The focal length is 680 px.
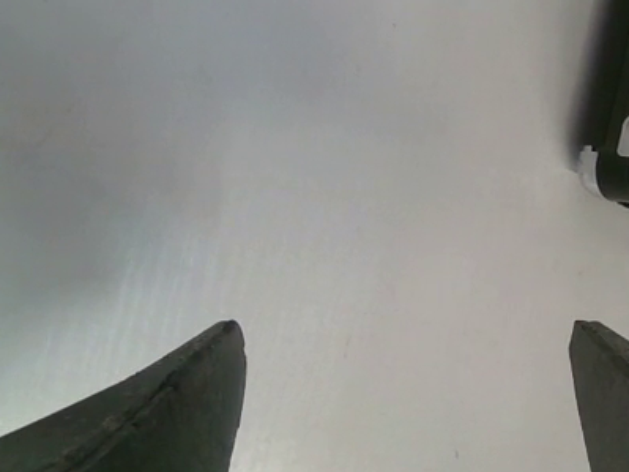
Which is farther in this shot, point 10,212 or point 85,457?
point 10,212

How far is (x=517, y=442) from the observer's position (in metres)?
0.25

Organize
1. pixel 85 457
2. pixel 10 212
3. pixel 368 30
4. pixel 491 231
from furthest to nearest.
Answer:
1. pixel 491 231
2. pixel 368 30
3. pixel 10 212
4. pixel 85 457

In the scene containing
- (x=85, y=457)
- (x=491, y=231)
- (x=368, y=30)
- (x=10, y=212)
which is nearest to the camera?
(x=85, y=457)

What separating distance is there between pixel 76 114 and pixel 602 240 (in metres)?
0.20

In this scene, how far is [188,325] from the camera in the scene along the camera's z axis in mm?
178

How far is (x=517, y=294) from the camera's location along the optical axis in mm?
236

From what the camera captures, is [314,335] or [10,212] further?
[314,335]

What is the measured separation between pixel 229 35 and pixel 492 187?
10.0cm

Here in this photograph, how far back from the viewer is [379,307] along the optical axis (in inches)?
8.13

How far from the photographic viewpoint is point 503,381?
0.24 meters

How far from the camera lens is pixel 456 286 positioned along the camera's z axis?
221 millimetres

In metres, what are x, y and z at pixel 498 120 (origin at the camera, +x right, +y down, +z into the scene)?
(0.061, -0.038, 0.218)

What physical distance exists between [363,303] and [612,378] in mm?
98

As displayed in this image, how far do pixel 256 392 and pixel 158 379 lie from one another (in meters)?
0.08

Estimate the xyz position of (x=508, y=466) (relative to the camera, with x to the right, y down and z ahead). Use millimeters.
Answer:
(74, 88, 248)

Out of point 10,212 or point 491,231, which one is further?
point 491,231

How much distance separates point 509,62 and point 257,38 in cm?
8.9

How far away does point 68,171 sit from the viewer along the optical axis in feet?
0.52

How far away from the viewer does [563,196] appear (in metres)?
0.24

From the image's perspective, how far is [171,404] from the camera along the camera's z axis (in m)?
0.11

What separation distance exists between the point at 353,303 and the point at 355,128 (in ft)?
0.17

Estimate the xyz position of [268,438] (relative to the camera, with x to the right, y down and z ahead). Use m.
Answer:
(-0.012, 0.057, 0.194)
